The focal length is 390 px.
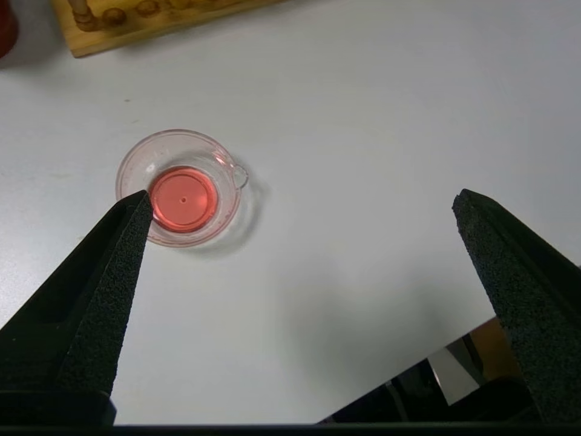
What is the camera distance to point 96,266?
86 mm

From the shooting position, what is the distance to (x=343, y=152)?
0.358 m

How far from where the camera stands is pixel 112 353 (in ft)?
0.293

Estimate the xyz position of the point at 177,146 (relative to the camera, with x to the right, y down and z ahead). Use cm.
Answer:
(-9.5, -6.0, 32.2)

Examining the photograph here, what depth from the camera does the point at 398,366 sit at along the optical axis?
0.327 metres

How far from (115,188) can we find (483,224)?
0.262 m

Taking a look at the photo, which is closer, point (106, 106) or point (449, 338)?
point (106, 106)

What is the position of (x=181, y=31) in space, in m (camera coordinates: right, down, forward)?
(-0.098, -0.169, 0.347)

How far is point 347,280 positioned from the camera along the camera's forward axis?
1.094 feet

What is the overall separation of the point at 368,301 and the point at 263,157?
15.2 centimetres

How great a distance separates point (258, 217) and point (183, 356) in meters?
0.124

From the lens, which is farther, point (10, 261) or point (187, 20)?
point (187, 20)

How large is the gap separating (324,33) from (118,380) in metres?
0.352

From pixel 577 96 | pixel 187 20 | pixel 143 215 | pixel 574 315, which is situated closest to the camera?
pixel 574 315

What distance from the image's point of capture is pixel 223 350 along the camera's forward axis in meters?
0.301

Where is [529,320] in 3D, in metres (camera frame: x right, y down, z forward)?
(0.053, 0.023, 0.089)

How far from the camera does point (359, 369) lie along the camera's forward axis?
320 mm

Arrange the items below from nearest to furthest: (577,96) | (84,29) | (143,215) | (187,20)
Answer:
(143,215) < (84,29) < (187,20) < (577,96)

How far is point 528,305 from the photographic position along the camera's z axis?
3.48 inches

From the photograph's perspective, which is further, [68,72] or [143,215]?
[68,72]

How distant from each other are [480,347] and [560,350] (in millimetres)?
308

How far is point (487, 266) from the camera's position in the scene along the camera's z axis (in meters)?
0.106

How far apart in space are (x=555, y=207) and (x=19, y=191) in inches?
19.06
